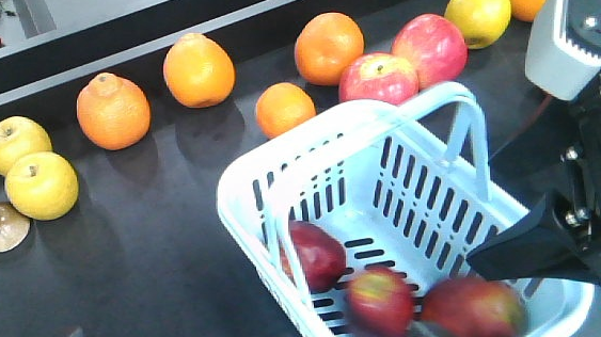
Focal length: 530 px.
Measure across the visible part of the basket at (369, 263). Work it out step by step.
Actual size ~ 18.8 cm
Opposite edges: (290, 318), (490, 181)
Size in the image = sqrt((490 - 290)**2 + (318 - 181)**2) = 242 px
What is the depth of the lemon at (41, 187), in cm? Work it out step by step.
Actual size ~ 8.1 cm
Opposite edges: (41, 151), (41, 219)
Size in the image = 219 - 151 = 68 px
Depth = focal length * actual size / size in the image = 530 * 8.1 / 68 = 63.1 cm
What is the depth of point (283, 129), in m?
0.649
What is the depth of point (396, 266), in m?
0.564
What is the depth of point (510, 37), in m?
0.751
